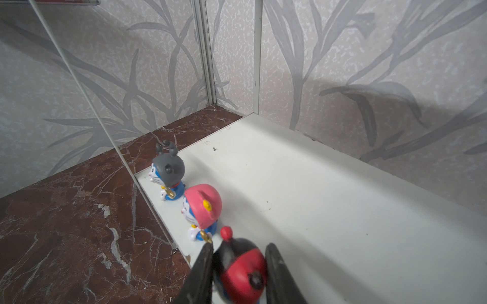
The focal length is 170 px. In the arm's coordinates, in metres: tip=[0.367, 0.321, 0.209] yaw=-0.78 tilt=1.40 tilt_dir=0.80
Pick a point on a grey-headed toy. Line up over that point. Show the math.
Grey-headed toy: at (166, 173)
Where the gripper would land: (235, 251)
Gap right in the picture ≈ -0.058 m
Gap up in the picture ≈ 0.061 m
Picture right, in the arm's axes = (cos(yaw), sin(yaw)) = (cos(-0.78), sin(-0.78)) = (0.711, -0.703)
Picture up, in the arm's axes = (-sin(yaw), cos(yaw)) = (0.703, 0.711)
Move = gap right × picture right + gap up × picture up = -0.058 × (0.711, -0.703) + 0.061 × (0.703, 0.711) = (0.002, 0.084) m
New position = tip + move = (0.367, 0.321) + (0.002, 0.084) = (0.369, 0.405) m
Length of the move = √(0.002² + 0.084²) = 0.084 m
Lined up before the move (within 0.02 m)? 0.084 ≥ 0.02, so no
